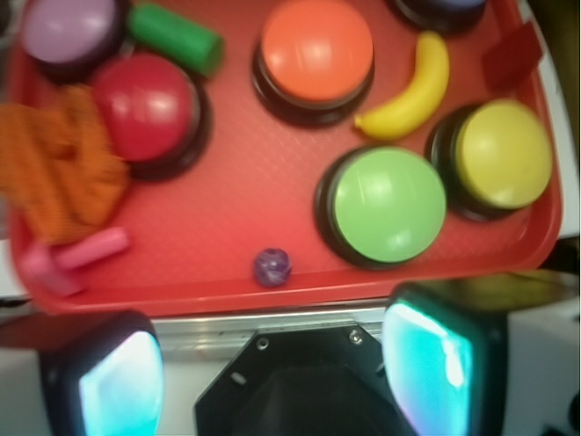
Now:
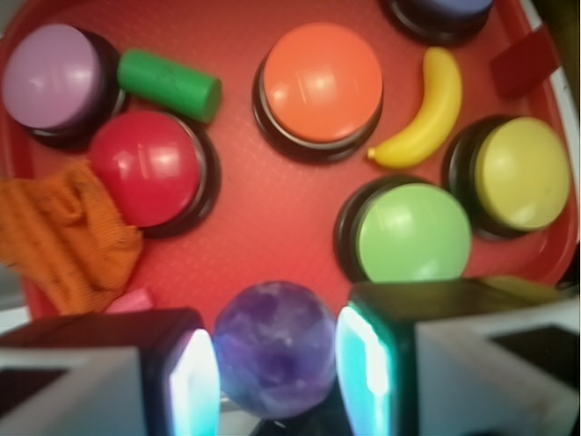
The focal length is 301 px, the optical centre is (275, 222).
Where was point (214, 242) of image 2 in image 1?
[198, 192]
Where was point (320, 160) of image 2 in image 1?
[309, 123]
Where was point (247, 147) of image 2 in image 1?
[241, 106]
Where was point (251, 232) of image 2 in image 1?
[235, 186]
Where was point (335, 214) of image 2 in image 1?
[318, 179]
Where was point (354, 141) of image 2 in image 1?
[342, 105]
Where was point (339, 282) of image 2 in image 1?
[316, 245]
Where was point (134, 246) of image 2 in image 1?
[119, 180]
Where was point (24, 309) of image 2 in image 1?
[8, 242]
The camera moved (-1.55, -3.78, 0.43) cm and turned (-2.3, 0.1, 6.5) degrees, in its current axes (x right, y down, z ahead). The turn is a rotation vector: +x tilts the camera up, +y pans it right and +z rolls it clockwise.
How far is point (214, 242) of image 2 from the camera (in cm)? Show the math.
Match in image 1: (198, 192)
Lens distortion: small
Without the rotation = (198, 192) rotated by (2.3, -0.1, -6.5) degrees = (194, 189)
Parallax in y = 189 − 242 = -53 px
Pixels from centre = 189 − 222 = -33 px
Depth = (focal length × move down − pixels from centre × move ahead) / parallax = (301 × (-3.78) − (-33) × 0.43) / (-53) = (-1137.78 − (-14.19)) / (-53) = -1123.59 / (-53) = 21.2 cm
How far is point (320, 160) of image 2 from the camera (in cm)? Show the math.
Match in image 1: (309, 123)
Lens distortion: small
Without the rotation = (309, 123) rotated by (2.3, -0.1, -6.5) degrees = (297, 106)
Parallax in y = 106 − 160 = -54 px
Pixels from centre = 106 − 222 = -116 px
Depth = (focal length × move down − pixels from centre × move ahead) / parallax = (301 × (-3.78) − (-116) × 0.43) / (-54) = (-1137.78 − (-49.88)) / (-54) = -1087.9 / (-54) = 20.1 cm
